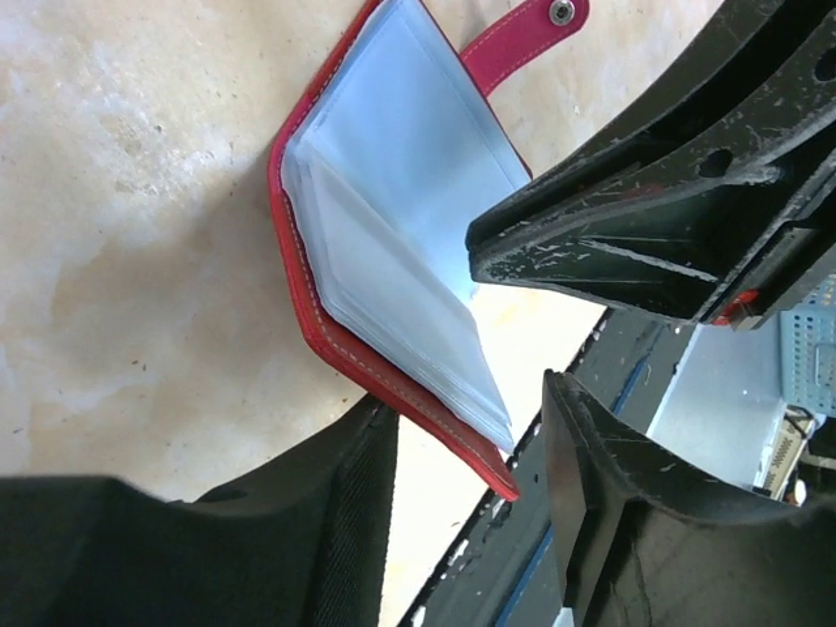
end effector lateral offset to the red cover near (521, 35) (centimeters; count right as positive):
+1.6
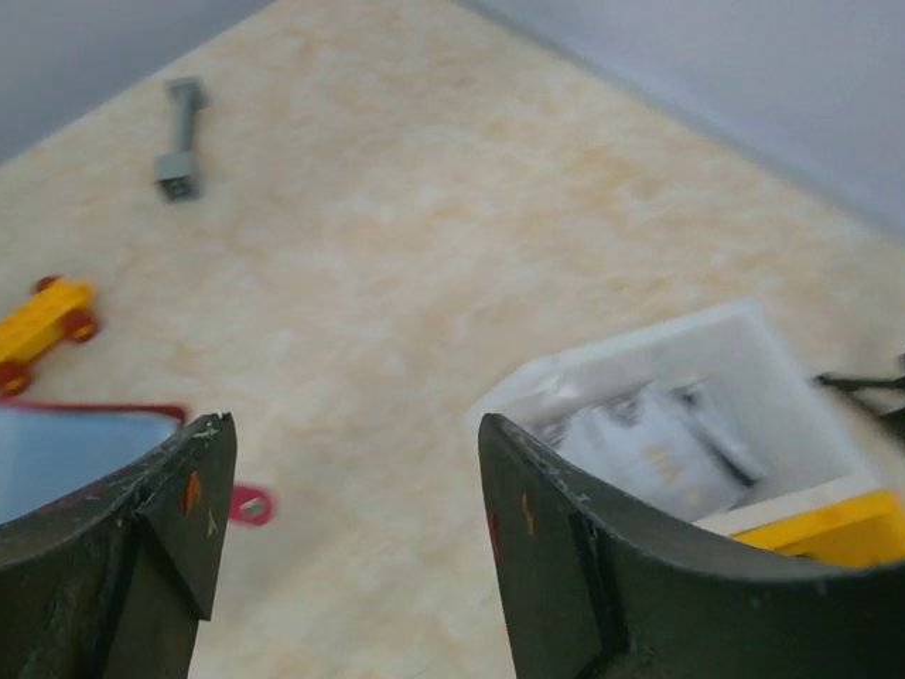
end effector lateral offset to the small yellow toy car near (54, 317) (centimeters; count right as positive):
-24.0
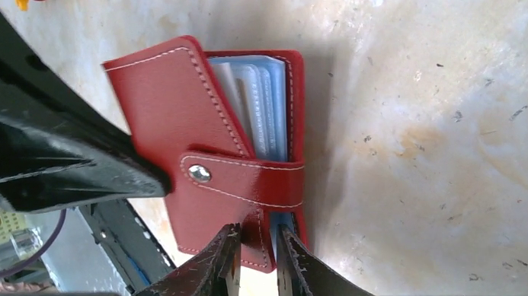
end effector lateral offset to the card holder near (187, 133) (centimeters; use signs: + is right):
-2.8
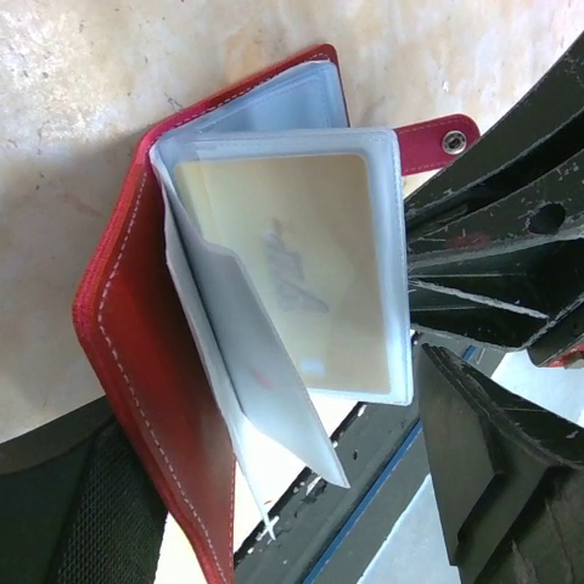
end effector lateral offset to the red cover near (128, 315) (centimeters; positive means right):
-3.5
